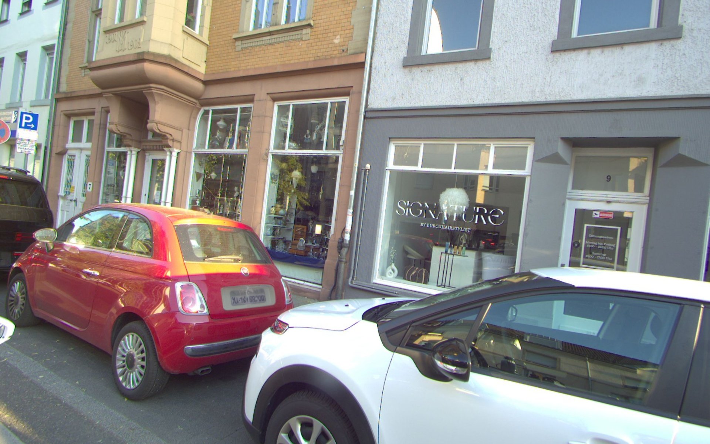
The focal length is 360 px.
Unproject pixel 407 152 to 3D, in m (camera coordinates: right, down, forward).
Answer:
(0.94, -1.41, 6.74)

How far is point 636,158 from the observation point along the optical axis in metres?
5.38

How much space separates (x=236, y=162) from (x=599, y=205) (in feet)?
44.5

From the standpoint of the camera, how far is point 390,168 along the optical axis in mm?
6548

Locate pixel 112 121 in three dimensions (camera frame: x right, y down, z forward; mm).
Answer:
(-6145, -2678, 9172)

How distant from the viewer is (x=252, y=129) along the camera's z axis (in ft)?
26.5

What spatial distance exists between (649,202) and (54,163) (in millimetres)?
16114

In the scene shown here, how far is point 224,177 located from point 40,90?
22.7 ft

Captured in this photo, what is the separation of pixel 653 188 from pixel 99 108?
45.0 feet

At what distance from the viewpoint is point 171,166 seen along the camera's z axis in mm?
8887

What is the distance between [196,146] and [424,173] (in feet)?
20.3

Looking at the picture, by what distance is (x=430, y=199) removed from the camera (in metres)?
9.56

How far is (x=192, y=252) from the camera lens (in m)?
3.16

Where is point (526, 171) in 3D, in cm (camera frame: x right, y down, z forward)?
(258, -89, 555)

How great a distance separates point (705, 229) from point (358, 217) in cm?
480

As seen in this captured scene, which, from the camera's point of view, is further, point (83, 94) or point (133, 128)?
point (83, 94)

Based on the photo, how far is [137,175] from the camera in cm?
977

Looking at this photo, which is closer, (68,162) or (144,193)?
(144,193)

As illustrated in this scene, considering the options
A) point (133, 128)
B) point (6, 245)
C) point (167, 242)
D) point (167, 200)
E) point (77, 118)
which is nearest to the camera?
point (167, 242)

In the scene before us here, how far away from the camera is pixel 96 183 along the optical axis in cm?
1107

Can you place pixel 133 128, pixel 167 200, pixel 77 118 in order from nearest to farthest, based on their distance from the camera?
1. pixel 167 200
2. pixel 133 128
3. pixel 77 118

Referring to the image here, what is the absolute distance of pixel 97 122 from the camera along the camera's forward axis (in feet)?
36.3

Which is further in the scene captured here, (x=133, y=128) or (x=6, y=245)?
(x=133, y=128)
